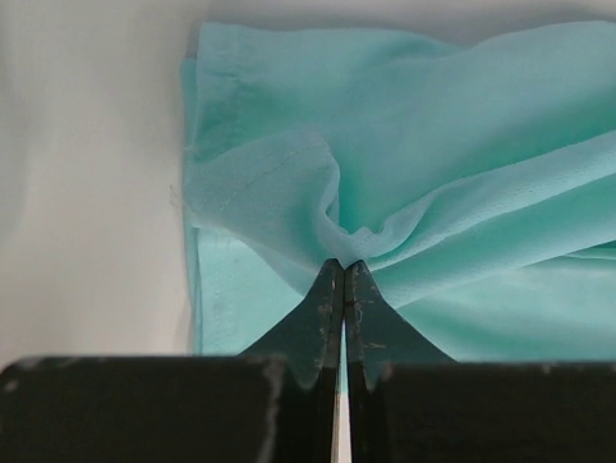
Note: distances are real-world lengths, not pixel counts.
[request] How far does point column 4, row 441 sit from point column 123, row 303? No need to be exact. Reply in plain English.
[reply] As the crow flies, point column 123, row 303 to point column 4, row 441 is 251 millimetres.
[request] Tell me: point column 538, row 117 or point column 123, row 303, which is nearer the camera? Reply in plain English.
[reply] Between point column 538, row 117 and point column 123, row 303, the one that comes first in depth is point column 538, row 117.
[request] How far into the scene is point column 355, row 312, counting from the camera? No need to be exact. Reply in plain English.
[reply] Measured from the camera, point column 355, row 312 is 100 millimetres away.
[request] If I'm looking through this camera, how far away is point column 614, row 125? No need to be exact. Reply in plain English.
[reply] The z-distance from the camera to point column 614, row 125 is 211 millimetres.
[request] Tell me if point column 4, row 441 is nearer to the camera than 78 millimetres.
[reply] Yep
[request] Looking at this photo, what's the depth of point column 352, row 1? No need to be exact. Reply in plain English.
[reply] The range from the camera to point column 352, row 1 is 200 millimetres.
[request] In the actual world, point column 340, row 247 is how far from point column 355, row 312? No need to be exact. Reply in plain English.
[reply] The 3D distance between point column 340, row 247 and point column 355, row 312 comes to 64 millimetres.
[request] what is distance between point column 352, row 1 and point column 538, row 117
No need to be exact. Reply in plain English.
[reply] The vector from point column 352, row 1 to point column 538, row 117 has a length of 95 millimetres.
